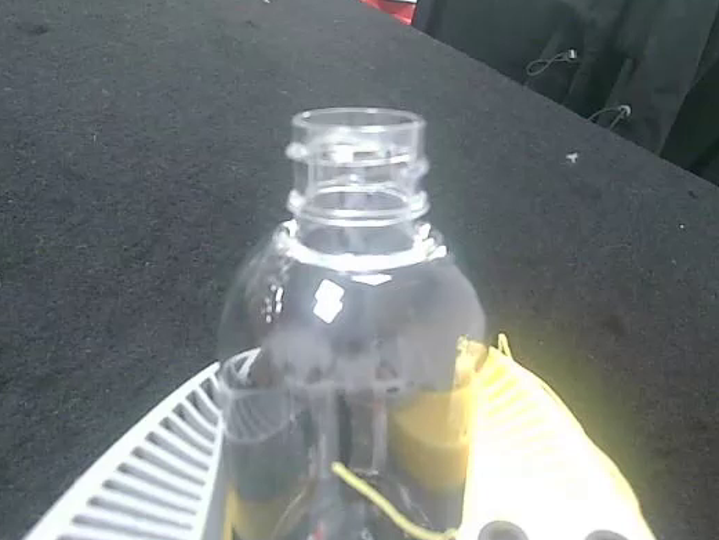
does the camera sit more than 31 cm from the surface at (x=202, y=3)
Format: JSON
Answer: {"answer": true}
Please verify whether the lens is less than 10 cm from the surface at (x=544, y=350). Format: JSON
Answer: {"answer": false}
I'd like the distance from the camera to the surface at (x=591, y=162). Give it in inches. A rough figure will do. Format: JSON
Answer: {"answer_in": 16}
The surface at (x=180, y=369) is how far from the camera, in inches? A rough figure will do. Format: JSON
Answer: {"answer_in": 9}
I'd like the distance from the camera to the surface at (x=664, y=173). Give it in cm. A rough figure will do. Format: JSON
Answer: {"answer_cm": 41}
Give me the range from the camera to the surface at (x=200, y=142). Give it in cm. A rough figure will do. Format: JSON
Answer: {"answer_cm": 33}
